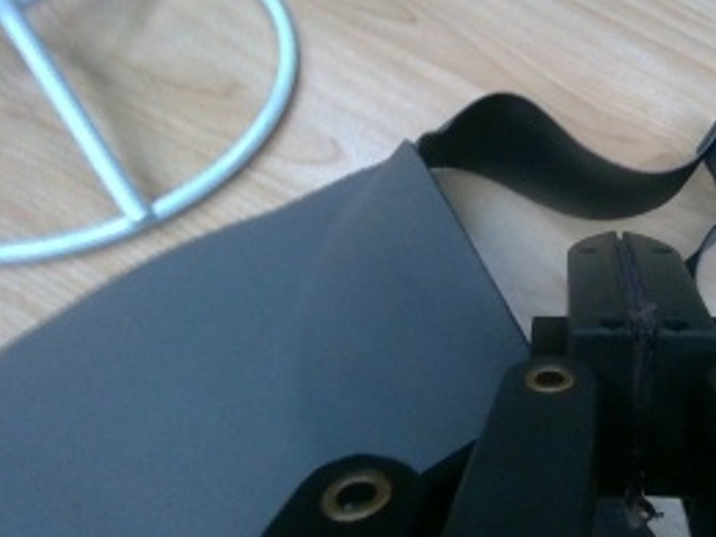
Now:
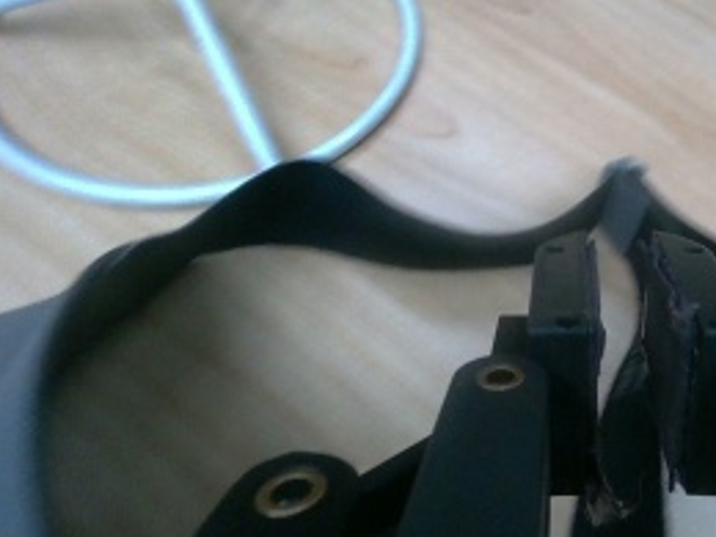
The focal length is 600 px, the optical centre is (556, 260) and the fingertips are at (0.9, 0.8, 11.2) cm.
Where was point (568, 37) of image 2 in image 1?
[458, 44]
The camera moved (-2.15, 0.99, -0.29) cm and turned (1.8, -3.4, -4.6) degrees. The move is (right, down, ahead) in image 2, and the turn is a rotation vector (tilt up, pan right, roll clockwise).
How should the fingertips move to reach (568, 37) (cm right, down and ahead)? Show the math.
Same point in image 1: (458, 44)
Lens distortion: small
Corrected for the turn = (458, 44) rotated by (-1.8, 3.4, 4.6) degrees = (512, 61)
Disparity in x = 512 − 568 = -56 px
Pixels from centre = 512 − 556 = -44 px
Depth = (focal length × move right − pixels from centre × move ahead) / disparity = (600 × (-2.15) − (-44) × (-0.29)) / (-56) = (-1290 − 12.76) / (-56) = -1302.76 / (-56) = 23.3 cm
Right of the camera = (x − centre x) × depth / focal length = (568 − 556) × 23.3 / 600 = 0.5 cm
Down from the camera = (y − centre y) × depth / focal length = (37 − 260) × 23.3 / 600 = -8.7 cm
From the fingertips = (right, down, depth) − fingertips = (0.5, -8.7, 23.3) − (0.9, 0.8, 11.2) = (-0.4, -9.5, 12.1) cm
Between the fingers? no
